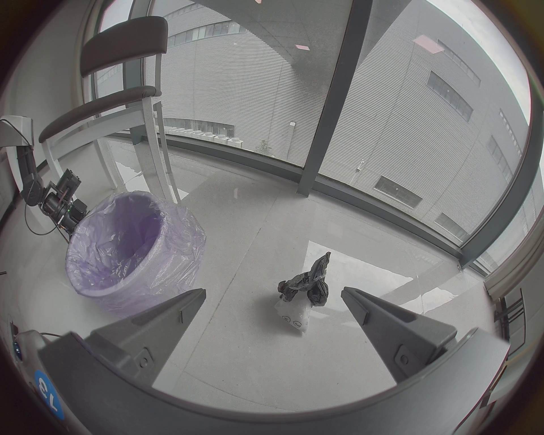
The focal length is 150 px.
camera to point 205,258 distance pls
about 17.3 in

